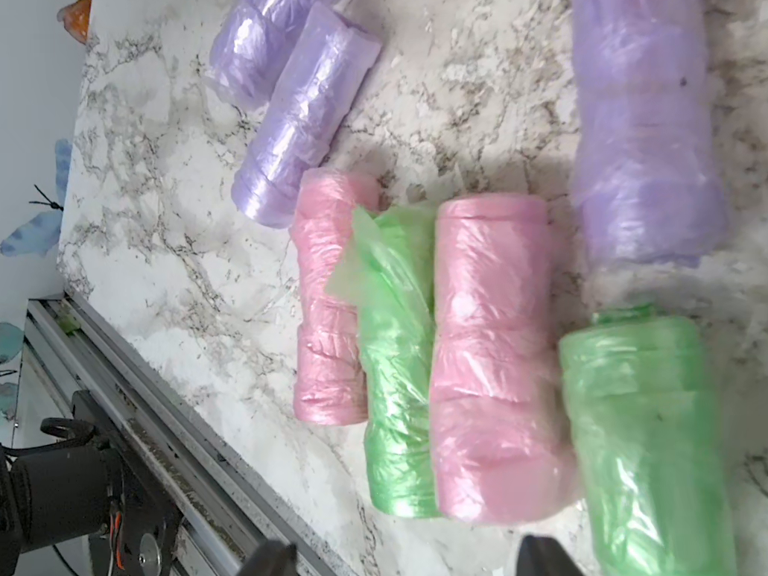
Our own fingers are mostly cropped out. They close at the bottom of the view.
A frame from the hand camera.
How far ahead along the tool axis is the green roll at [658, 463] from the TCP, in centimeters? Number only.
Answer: 3
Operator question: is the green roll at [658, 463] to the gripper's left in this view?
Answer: nope
